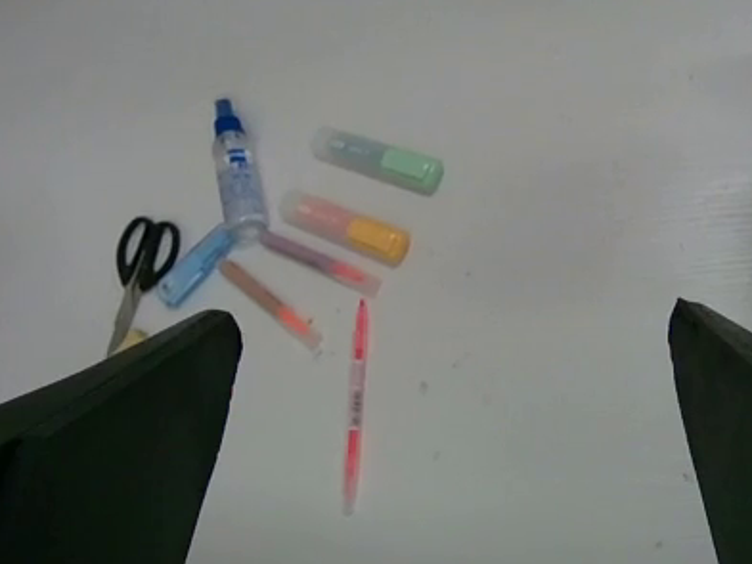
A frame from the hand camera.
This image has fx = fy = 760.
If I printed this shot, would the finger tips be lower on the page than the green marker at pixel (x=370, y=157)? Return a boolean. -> True
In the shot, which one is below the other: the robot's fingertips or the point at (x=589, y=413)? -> The point at (x=589, y=413)
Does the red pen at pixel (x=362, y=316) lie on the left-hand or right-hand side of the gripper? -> left
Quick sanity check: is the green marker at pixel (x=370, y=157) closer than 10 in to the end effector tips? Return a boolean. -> False
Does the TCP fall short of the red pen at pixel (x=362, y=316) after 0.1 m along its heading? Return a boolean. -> True
